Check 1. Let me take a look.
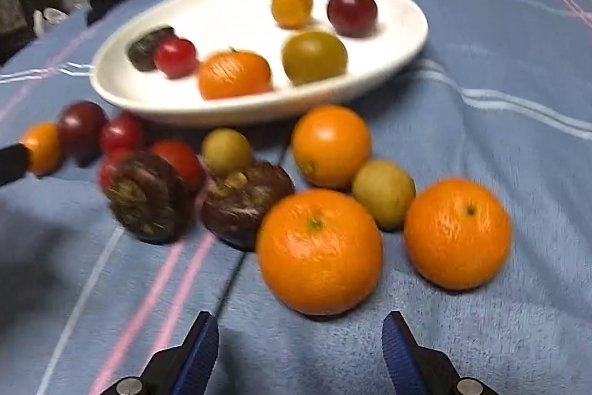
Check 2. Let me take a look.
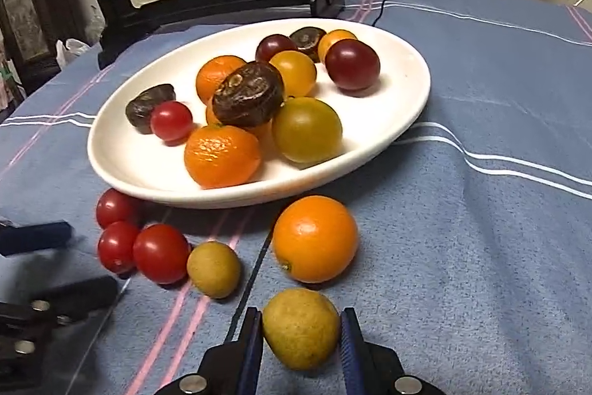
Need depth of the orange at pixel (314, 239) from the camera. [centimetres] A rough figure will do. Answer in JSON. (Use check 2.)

{"answer_cm": 15}

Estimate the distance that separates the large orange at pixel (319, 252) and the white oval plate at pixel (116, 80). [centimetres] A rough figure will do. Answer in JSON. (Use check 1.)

{"answer_cm": 22}

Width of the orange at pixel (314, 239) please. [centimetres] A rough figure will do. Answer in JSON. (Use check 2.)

{"answer_cm": 4}

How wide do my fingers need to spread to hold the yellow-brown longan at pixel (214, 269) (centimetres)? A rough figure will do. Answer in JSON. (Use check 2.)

{"answer_cm": 3}

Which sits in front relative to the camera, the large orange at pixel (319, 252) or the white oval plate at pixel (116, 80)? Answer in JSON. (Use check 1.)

{"answer": "large orange"}

